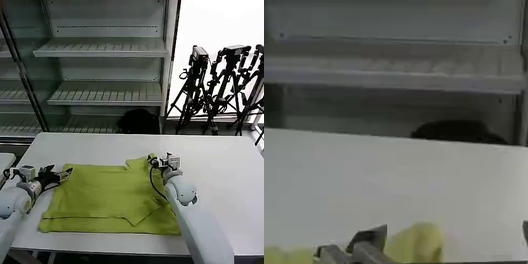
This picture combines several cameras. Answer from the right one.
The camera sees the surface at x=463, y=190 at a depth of thirty centimetres.
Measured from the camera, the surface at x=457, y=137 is one hundred centimetres away.
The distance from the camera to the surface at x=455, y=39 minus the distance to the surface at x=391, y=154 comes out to seventy-nine centimetres.
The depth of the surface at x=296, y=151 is thirty-nine centimetres.
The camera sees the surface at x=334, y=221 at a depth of twenty-seven centimetres.
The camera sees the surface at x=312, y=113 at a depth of one hundred thirty-nine centimetres.
